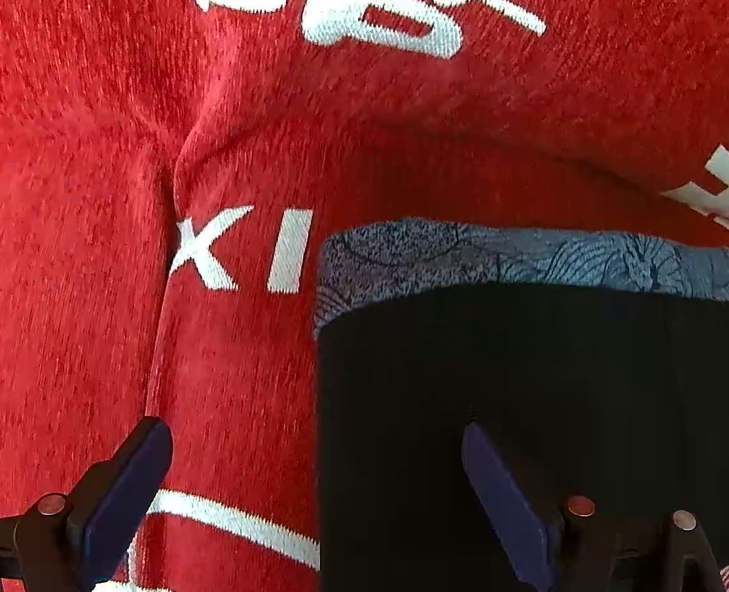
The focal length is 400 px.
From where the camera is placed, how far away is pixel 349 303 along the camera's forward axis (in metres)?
0.148

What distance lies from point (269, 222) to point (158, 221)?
0.066 metres

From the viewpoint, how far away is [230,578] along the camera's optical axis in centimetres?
14.7

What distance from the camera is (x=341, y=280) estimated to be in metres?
0.153

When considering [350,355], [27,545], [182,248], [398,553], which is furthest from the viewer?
[182,248]

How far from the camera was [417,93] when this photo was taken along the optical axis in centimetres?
18.7

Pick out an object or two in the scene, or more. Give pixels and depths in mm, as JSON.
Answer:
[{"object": "folded black pants", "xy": [527, 386], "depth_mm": 132}]

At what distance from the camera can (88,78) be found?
0.153m

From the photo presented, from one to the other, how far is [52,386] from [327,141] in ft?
0.684

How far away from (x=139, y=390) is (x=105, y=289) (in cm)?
5.9

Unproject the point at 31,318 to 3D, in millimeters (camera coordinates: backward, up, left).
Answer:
(-165, -11, 180)

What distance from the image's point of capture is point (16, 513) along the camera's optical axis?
13.0 centimetres

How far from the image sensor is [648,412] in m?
0.136

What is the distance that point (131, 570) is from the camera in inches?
5.71

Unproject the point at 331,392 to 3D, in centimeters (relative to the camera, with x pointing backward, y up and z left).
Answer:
(-14.0, -3.4, 1.1)

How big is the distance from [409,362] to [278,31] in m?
0.145

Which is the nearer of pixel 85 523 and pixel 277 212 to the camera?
pixel 85 523

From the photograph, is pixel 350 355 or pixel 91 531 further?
pixel 350 355
